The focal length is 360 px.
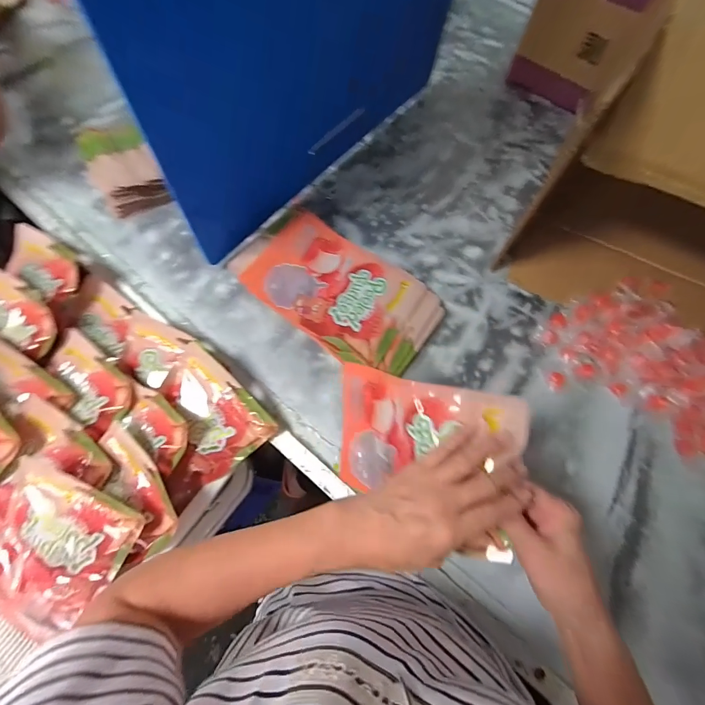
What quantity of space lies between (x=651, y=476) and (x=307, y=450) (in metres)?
0.451

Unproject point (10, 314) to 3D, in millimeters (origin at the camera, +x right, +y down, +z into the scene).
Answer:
(-488, -55, 518)

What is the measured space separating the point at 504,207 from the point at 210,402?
569 millimetres

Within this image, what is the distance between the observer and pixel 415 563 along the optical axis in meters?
0.280

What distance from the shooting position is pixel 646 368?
0.507 meters

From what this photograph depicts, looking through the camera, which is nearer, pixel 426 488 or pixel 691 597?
pixel 426 488

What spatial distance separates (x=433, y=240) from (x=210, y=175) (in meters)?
0.355

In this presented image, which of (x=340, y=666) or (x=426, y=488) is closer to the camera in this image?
(x=340, y=666)

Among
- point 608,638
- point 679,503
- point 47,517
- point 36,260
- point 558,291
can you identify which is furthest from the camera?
point 558,291

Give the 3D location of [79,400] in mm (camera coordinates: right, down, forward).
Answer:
(-364, 64, 484)

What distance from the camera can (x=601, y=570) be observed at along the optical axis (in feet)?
1.440

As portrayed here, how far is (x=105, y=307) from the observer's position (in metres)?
0.544

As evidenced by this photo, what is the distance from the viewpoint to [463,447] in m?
0.315

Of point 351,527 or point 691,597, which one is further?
point 691,597

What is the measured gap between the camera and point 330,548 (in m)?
0.292

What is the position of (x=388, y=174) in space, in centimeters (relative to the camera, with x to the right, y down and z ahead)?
(6.5, -32.2, 65.8)

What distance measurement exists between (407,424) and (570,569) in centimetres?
17.3

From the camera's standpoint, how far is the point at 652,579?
1.384 feet

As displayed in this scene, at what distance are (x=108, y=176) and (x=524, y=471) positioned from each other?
719mm

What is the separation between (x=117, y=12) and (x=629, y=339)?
716mm

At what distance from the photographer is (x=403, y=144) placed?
2.301ft

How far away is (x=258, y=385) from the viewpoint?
0.507m

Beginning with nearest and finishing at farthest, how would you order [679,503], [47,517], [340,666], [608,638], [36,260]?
1. [340,666]
2. [608,638]
3. [47,517]
4. [679,503]
5. [36,260]
